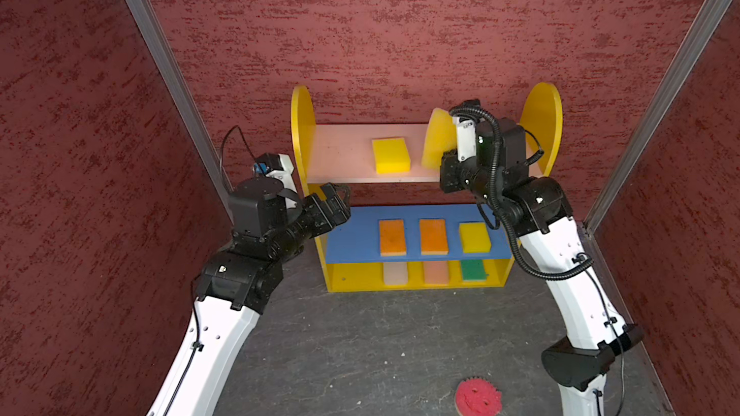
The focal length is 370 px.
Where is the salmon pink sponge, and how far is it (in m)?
(436, 272), 1.059 m
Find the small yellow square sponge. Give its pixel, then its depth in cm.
(476, 240), 96.2 cm
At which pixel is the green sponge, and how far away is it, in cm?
(473, 268), 107.9 cm
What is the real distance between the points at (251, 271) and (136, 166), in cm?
55.2
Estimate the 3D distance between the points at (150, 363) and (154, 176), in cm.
42.4
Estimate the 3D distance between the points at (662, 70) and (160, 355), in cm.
138.2
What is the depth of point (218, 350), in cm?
41.8
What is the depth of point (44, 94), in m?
0.582
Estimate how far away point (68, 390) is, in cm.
62.1
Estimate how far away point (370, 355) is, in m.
0.938
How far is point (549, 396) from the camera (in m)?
0.875
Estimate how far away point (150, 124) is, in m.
0.828
